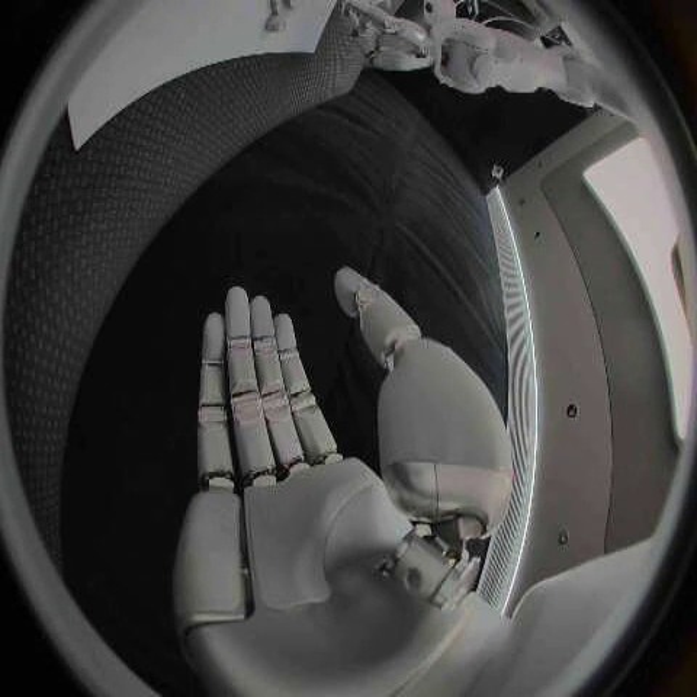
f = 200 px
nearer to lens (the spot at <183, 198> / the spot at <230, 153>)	spot at <183, 198>
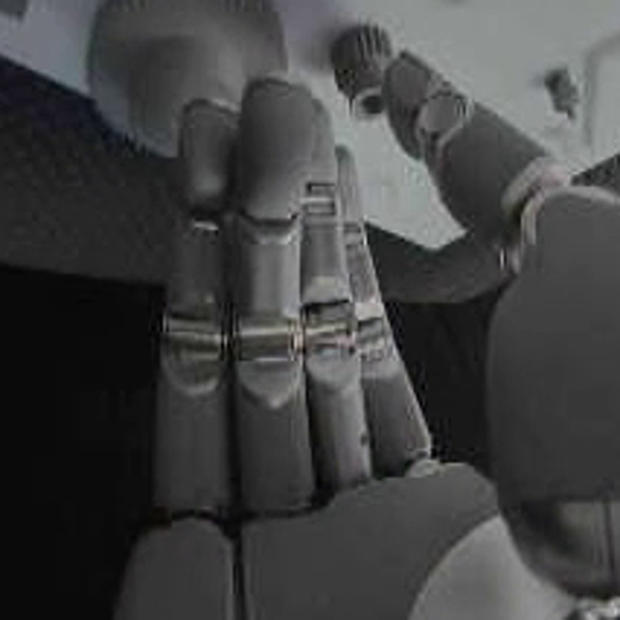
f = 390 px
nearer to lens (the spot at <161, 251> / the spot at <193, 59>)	spot at <193, 59>
